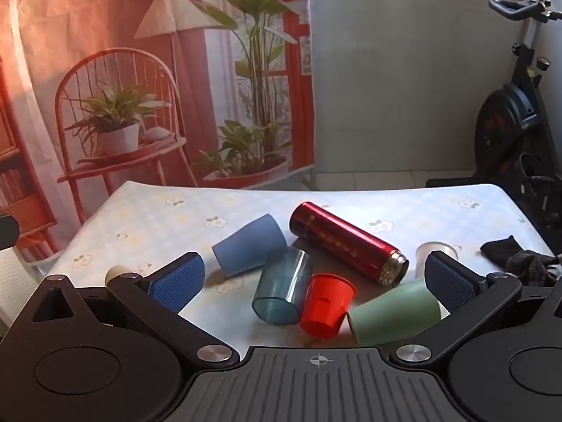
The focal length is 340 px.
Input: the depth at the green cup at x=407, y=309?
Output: 36.7 centimetres
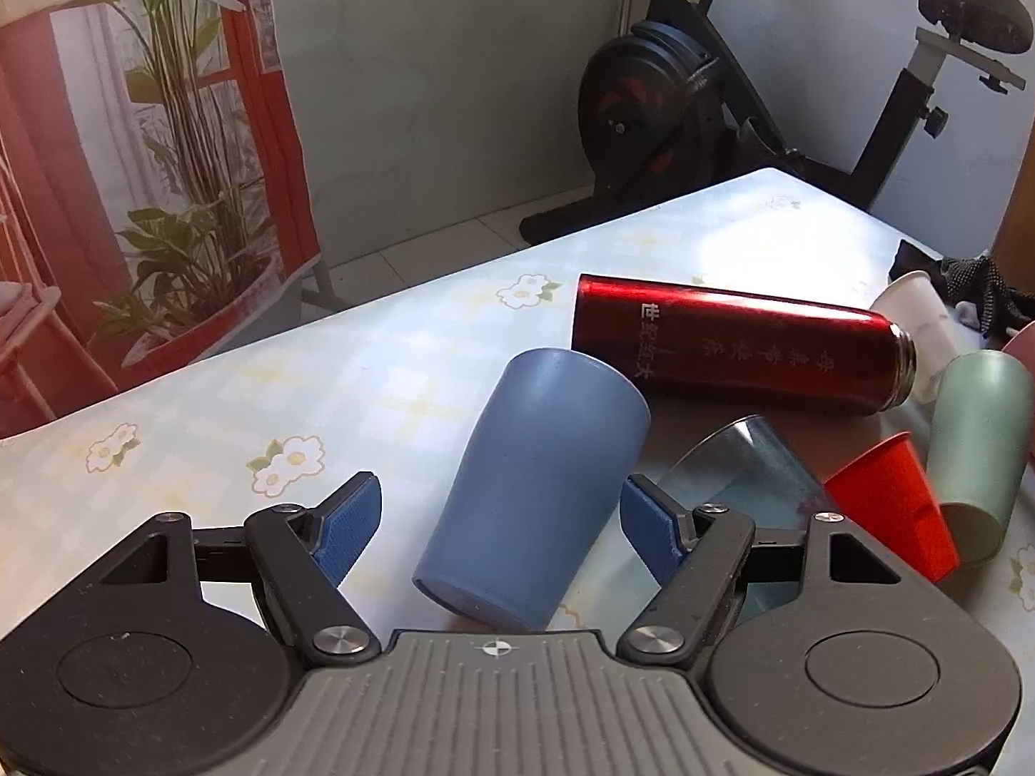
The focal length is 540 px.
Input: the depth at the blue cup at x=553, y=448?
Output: 19.3 centimetres
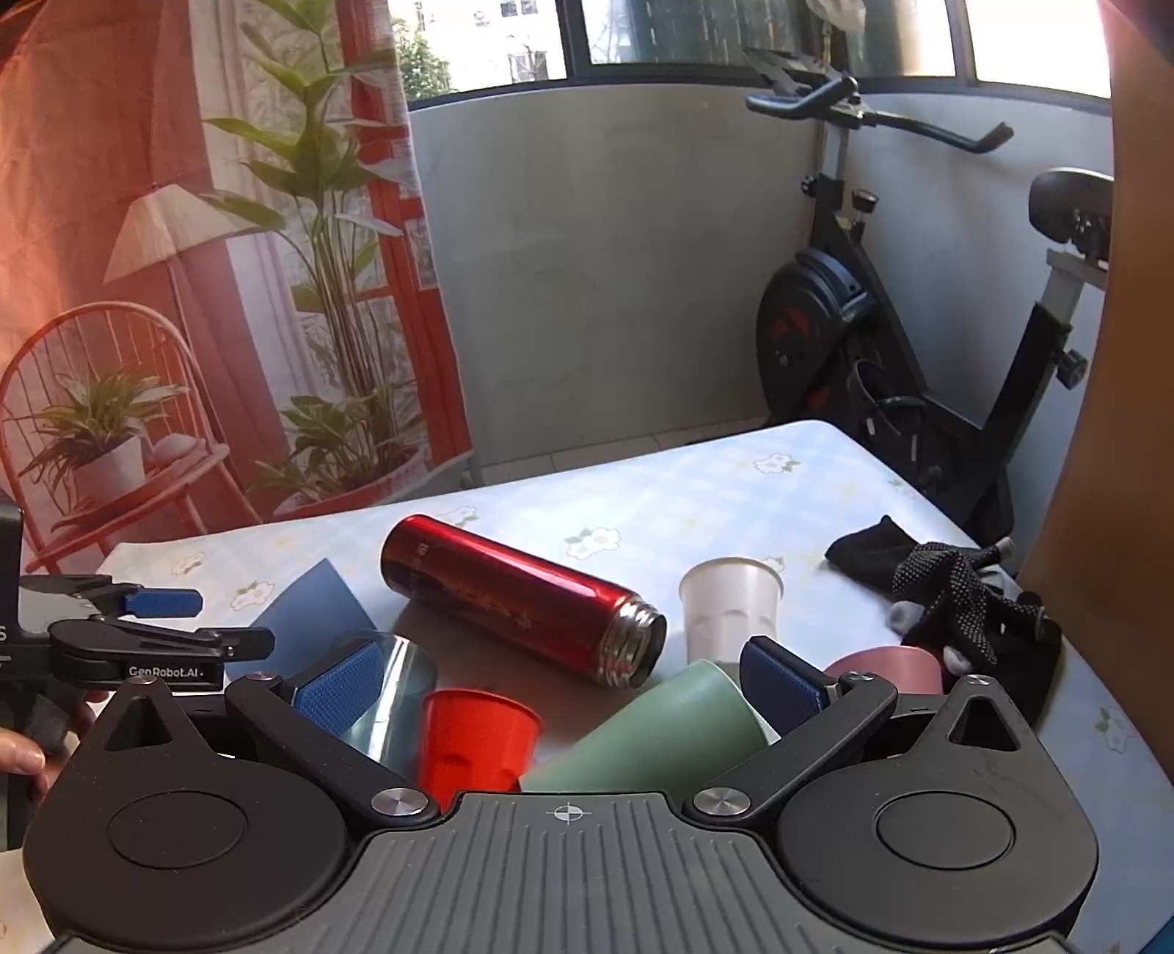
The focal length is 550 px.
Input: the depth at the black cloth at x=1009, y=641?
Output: 26.4 centimetres
